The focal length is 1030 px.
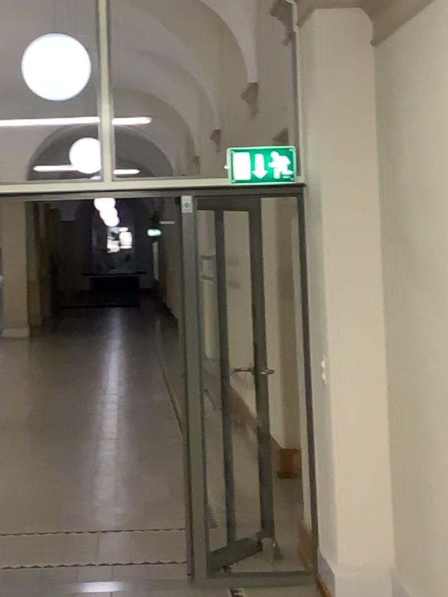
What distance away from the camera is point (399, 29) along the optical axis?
482 centimetres

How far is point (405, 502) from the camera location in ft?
16.9

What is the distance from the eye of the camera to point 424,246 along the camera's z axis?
457cm

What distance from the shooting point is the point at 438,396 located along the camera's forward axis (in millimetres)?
4453
